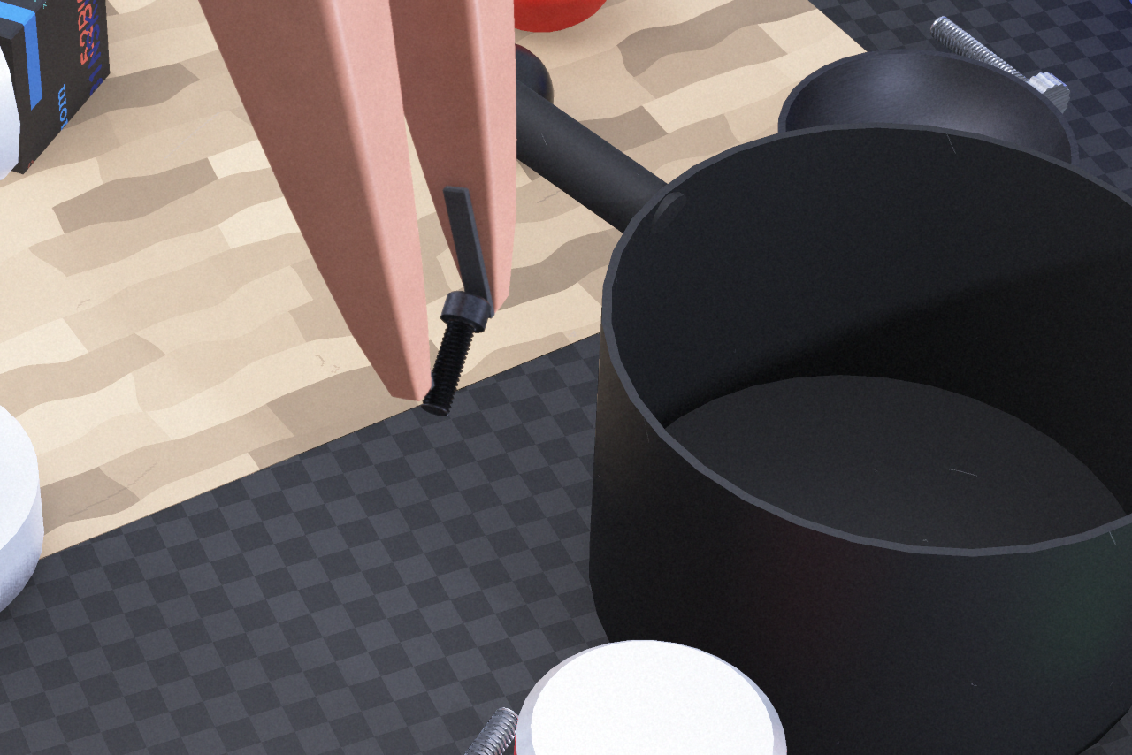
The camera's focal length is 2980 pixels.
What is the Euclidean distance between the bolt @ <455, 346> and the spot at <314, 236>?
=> ~0.050 m
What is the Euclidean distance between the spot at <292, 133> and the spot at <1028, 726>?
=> ~0.458 m
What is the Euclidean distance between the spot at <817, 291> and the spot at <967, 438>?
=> ~0.075 m
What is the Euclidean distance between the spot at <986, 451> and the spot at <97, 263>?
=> ~0.332 m
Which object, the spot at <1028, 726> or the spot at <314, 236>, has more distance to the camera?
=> the spot at <1028, 726>
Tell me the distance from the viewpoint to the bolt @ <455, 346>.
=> ~0.592 m
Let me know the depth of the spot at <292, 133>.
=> ~0.536 m
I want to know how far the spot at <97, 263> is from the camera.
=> ~1.099 m
